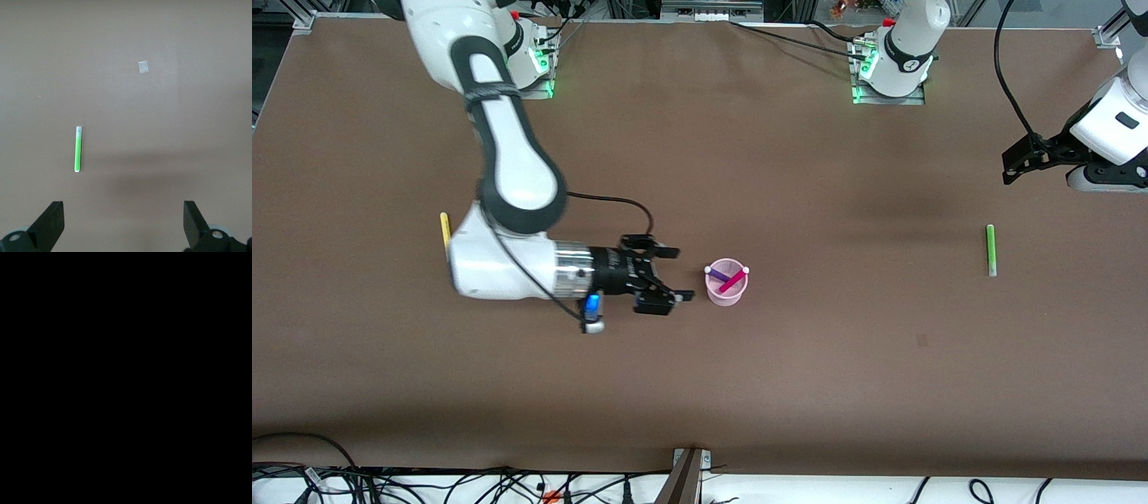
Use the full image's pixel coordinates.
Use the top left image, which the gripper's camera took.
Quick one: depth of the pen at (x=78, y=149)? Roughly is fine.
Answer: I'd say 59 cm.
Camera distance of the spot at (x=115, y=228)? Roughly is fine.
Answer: Roughly 60 cm from the viewpoint.
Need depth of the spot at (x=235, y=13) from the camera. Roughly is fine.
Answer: Estimated at 51 cm.
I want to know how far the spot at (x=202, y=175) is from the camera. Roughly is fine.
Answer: 56 cm.
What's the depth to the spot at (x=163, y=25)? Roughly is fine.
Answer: It's 54 cm away.
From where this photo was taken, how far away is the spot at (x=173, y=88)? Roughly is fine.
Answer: Somewhere near 55 cm.
